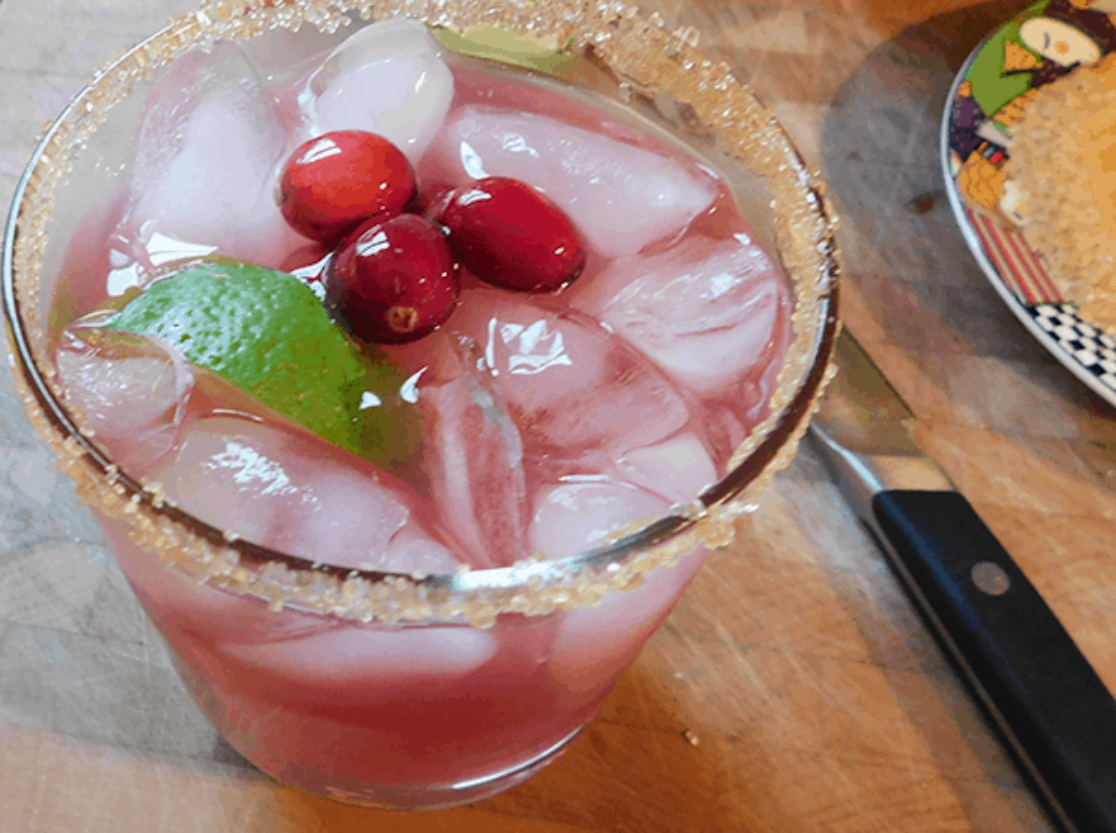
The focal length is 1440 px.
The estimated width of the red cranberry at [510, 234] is 0.013 m.
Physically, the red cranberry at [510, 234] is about 0.020 m in length.
